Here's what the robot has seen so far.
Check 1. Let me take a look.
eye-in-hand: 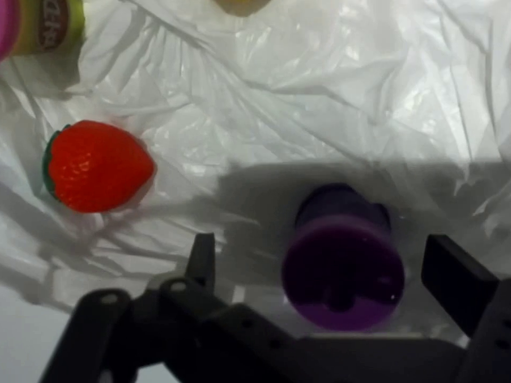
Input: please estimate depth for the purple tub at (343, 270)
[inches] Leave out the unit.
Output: 5.7
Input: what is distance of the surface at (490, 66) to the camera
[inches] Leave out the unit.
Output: 6.0
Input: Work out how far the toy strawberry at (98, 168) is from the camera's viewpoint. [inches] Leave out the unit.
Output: 6.7
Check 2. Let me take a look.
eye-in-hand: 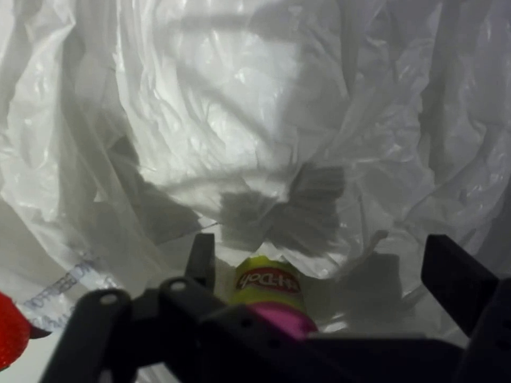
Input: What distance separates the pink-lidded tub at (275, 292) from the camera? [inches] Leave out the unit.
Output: 7.0
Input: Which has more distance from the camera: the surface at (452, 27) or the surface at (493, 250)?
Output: surface at (493, 250)
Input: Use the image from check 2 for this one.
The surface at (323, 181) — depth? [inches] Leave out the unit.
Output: 7.6
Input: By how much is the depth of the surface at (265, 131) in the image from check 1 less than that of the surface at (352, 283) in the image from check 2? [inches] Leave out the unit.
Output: 1.4
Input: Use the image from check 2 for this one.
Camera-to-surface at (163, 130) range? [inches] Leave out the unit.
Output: 7.1
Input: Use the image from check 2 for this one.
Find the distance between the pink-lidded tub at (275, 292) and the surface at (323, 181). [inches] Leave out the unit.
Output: 2.3
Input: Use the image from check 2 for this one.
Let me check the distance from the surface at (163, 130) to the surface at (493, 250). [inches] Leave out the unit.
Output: 6.8
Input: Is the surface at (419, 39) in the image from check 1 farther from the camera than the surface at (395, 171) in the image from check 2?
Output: no
